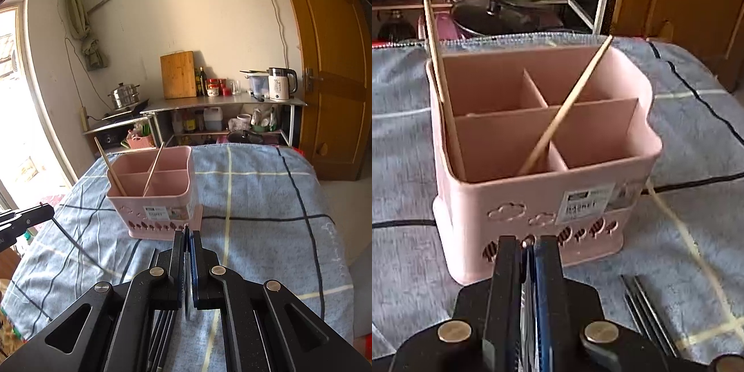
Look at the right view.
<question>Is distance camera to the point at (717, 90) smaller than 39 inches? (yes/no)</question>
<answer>Yes.</answer>
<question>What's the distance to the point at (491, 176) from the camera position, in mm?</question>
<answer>290</answer>
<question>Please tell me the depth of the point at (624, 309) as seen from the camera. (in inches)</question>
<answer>12.6</answer>
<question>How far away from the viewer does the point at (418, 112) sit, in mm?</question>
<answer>437</answer>
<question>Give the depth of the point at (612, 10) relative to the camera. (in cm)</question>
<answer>148.3</answer>
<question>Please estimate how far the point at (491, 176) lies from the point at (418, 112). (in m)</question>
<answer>0.195</answer>
